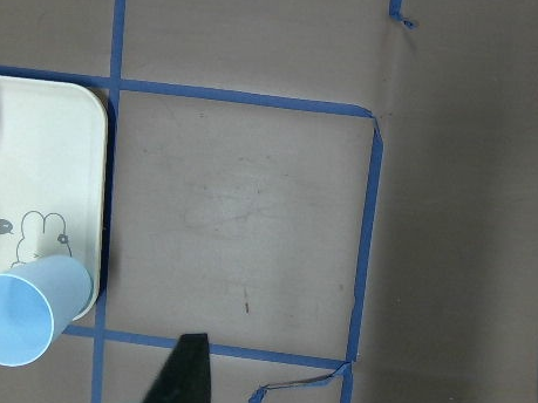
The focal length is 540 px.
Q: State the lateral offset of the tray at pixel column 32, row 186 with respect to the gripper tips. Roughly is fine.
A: Centering the tool tip on the tray calls for a sideways translation of 30 centimetres to the left.
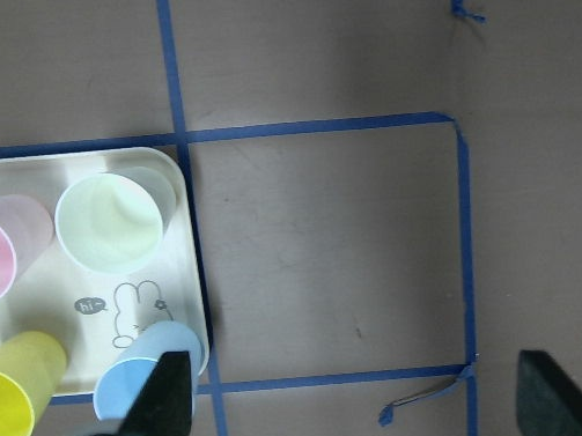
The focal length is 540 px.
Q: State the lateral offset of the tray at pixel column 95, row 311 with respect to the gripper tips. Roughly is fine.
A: Centering the tool tip on the tray calls for a sideways translation of 22 centimetres to the left.
